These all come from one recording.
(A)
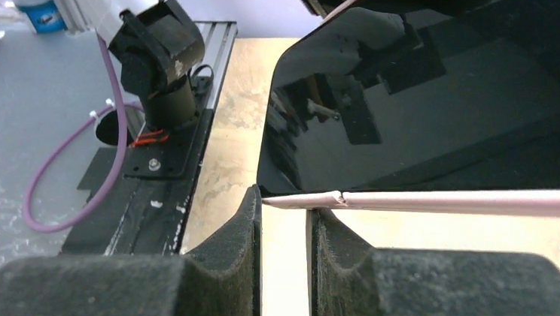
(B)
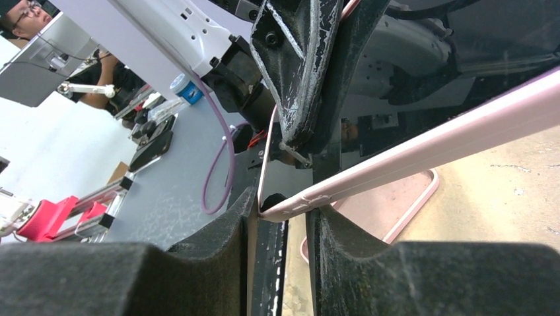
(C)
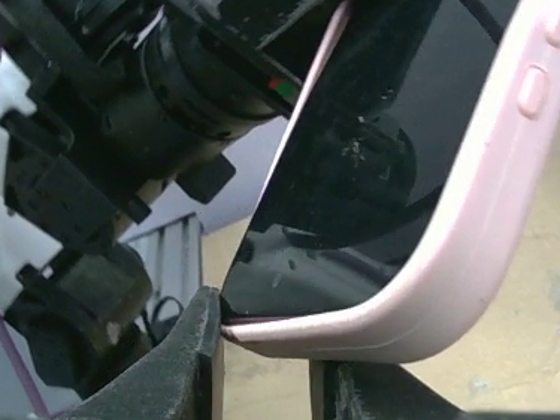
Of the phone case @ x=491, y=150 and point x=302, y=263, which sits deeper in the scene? point x=302, y=263
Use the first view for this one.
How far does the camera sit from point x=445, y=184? 7.2 centimeters
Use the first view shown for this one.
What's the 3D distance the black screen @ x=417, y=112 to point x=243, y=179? 30.7 centimeters
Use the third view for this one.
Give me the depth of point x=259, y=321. 11.3 centimeters
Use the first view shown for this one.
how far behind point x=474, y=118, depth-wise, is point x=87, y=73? 45.4 centimeters
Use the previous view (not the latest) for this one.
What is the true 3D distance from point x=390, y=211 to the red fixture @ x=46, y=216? 93.3 centimeters
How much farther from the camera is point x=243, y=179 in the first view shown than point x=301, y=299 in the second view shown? 9.1 centimeters
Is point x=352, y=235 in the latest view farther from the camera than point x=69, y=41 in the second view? no
